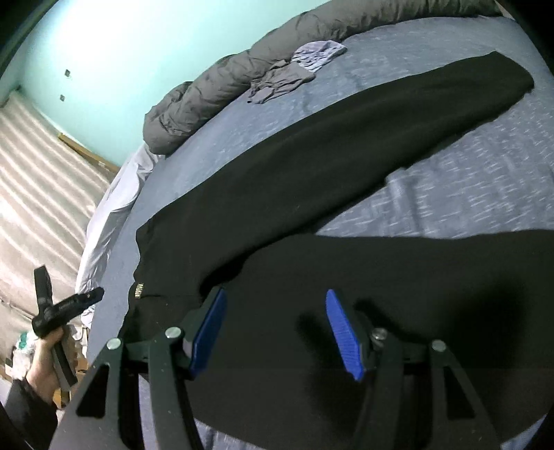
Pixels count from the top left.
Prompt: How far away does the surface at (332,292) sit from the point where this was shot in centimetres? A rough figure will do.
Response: 11 cm

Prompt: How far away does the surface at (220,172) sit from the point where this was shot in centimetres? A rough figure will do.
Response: 34 cm

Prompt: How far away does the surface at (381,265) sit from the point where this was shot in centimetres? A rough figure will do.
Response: 14 cm

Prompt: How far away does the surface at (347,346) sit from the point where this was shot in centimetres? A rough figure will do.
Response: 8 cm

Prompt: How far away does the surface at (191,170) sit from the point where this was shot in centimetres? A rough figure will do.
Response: 54 cm

